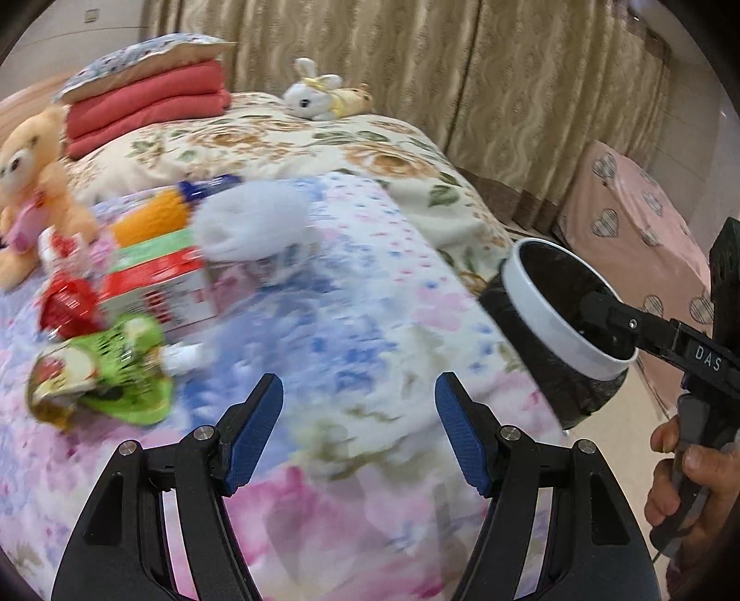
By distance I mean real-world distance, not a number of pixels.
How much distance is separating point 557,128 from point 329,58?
136.7 cm

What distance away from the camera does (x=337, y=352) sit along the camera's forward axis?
19.3cm

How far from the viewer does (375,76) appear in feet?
3.652

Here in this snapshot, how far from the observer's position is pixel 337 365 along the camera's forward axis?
7.30 inches

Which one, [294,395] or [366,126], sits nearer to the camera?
[294,395]

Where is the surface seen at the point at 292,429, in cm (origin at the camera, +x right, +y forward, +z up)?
(-3.6, 14.9, -7.1)

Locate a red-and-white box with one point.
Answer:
(157, 287)

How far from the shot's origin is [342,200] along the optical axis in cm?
36.2

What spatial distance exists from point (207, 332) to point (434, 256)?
9.12 inches

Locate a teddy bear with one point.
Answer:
(28, 185)

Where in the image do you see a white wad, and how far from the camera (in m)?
[250, 221], 0.169 m

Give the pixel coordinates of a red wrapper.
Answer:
(69, 305)

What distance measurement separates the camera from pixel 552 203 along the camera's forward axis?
1505mm

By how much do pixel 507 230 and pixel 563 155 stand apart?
2.205 ft

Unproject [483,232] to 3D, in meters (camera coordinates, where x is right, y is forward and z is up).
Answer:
(0.234, 0.480, 0.132)

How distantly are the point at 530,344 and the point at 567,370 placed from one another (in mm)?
46

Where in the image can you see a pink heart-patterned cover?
(638, 230)

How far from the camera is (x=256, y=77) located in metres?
1.088

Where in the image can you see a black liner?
(550, 305)

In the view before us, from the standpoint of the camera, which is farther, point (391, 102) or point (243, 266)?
point (391, 102)

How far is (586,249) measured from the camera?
4.239 feet

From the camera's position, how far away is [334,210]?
0.339 meters

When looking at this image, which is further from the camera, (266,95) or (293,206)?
(266,95)
